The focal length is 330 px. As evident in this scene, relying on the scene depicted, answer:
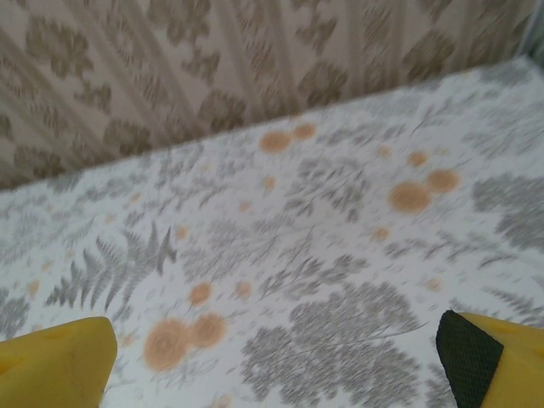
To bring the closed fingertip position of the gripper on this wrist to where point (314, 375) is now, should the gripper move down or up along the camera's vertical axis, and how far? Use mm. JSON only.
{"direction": "down", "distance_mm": 106}

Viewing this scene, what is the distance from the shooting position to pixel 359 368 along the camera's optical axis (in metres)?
0.268

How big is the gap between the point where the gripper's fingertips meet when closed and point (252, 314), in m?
0.231

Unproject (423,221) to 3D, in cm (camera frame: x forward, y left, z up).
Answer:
(32.9, -14.9, -1.8)

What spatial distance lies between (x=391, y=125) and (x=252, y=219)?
0.208 m

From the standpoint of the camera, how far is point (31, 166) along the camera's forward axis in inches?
18.99

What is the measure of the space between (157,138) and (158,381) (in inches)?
12.44

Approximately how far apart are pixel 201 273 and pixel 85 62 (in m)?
0.273

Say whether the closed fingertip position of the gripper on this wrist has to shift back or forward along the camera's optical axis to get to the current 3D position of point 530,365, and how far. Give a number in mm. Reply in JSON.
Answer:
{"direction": "back", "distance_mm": 31}

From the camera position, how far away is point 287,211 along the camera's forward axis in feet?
1.209

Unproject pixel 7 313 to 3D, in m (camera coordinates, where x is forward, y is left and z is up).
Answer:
(0.370, 0.301, -0.123)

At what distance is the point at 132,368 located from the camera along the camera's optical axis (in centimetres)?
30.7

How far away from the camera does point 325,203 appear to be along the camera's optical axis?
36.4cm

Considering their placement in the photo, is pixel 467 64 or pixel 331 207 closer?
pixel 331 207

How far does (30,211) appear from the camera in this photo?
0.459 metres

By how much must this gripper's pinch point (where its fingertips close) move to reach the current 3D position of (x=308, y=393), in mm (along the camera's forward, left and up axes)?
(172, -27, -118)

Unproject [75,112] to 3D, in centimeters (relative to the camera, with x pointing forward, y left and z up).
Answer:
(42.3, 25.7, 11.7)

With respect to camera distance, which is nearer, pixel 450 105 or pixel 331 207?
pixel 331 207

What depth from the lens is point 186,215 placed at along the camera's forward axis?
396mm

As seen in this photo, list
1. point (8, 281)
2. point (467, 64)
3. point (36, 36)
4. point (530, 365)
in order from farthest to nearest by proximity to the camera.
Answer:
point (467, 64), point (8, 281), point (36, 36), point (530, 365)

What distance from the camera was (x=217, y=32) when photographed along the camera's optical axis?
369 mm

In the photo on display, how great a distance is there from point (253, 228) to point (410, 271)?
0.164 m

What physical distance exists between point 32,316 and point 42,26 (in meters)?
0.309

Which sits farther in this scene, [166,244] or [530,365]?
[166,244]

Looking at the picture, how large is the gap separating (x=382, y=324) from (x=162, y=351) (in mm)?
202

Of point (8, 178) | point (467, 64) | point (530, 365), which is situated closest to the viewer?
point (530, 365)

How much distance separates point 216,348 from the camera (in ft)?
0.986
